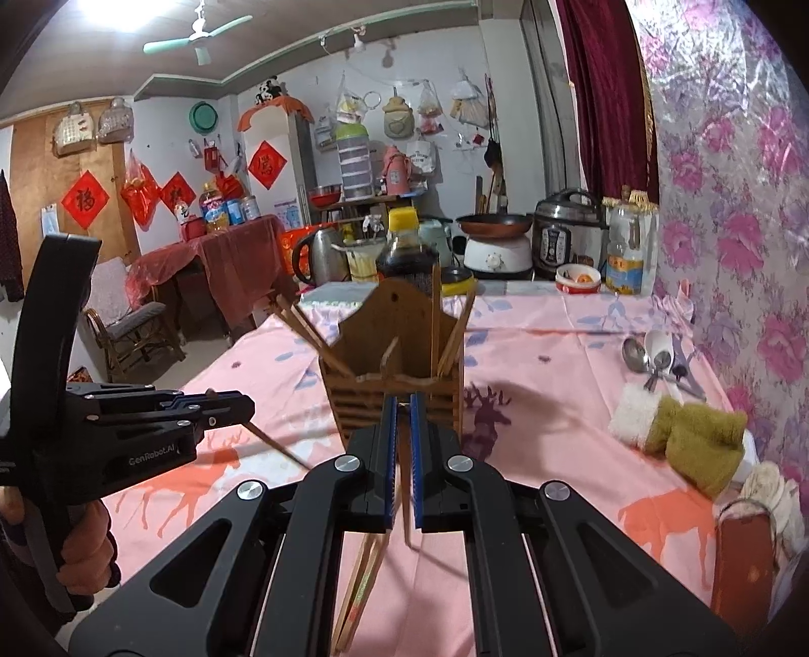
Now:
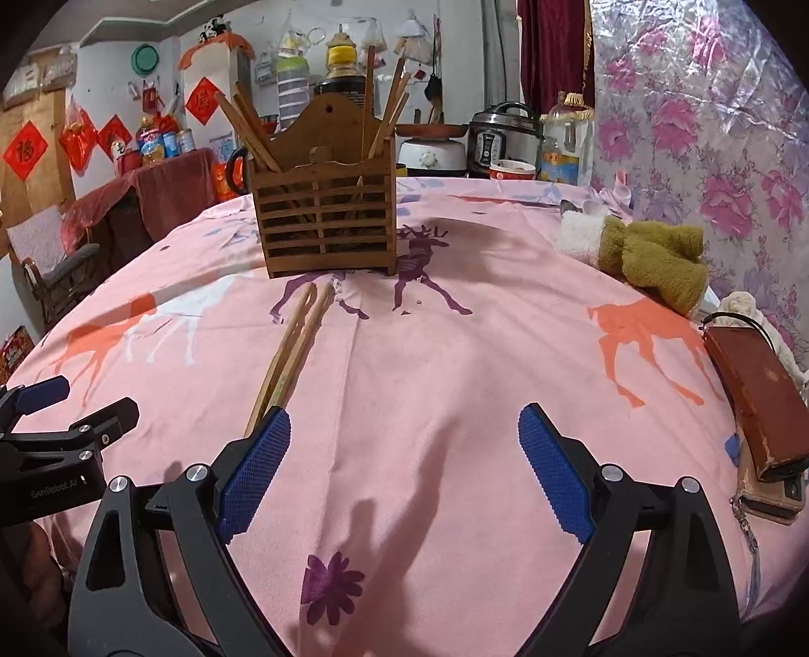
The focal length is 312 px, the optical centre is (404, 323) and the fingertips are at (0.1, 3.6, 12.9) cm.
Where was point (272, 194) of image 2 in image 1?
[345, 392]
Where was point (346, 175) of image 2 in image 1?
[416, 390]
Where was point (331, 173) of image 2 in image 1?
[402, 388]
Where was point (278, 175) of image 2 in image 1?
[350, 380]
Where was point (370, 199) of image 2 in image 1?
[438, 400]
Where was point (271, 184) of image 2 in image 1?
[343, 386]
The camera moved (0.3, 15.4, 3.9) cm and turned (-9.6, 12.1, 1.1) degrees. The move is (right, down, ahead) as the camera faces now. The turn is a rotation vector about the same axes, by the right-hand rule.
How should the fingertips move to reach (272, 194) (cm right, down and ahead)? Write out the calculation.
Match in image 1: (345, 392)
Lens distortion: too large to triangulate
Estimated depth ≈ 27.6 cm
Right of the camera ≈ -13.4 cm
Down from the camera ≈ -13.1 cm
From the fingertips = (right, down, depth) − fingertips = (-13.4, -13.1, 27.6) − (0.1, 3.6, 12.9) = (-13.5, -16.7, 14.7) cm
Would closing now pinch that exact spot? no
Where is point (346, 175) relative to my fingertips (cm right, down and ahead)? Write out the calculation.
Match in image 1: (416, 390)
Lens distortion: too large to triangulate
Estimated depth ≈ 26.5 cm
Right of the camera ≈ -5.5 cm
Down from the camera ≈ -13.9 cm
From the fingertips = (right, down, depth) − fingertips = (-5.5, -13.9, 26.5) − (0.1, 3.6, 12.9) = (-5.6, -17.5, 13.6) cm
Would closing now pinch that exact spot? no
